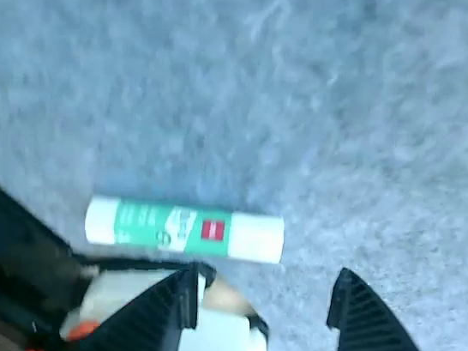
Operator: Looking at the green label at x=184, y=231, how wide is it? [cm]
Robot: 1.8 centimeters
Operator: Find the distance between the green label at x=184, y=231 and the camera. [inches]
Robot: 6.3 inches
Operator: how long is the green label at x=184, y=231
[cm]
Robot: 4.9 centimeters
